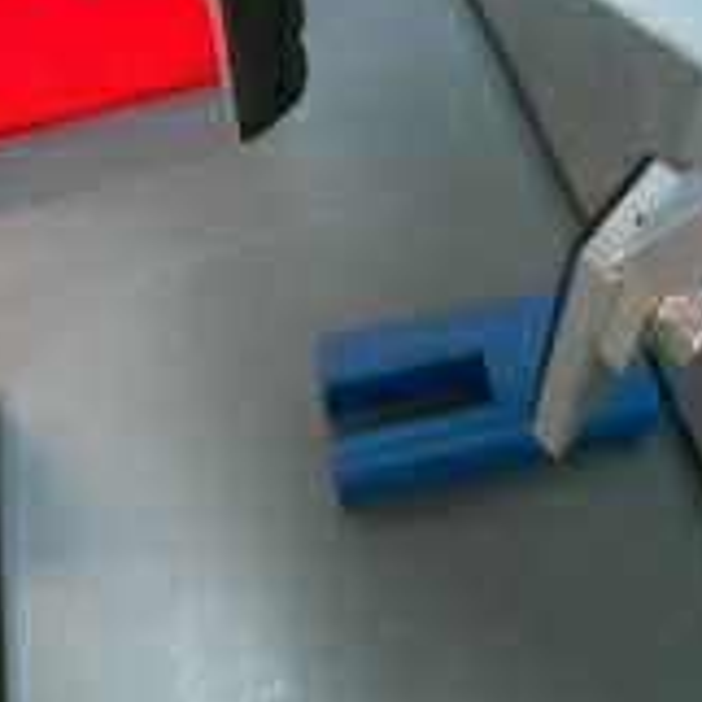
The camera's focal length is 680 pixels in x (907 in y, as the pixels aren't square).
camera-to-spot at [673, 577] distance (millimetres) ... 193
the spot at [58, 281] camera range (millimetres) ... 243
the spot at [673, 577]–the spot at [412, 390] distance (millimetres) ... 87
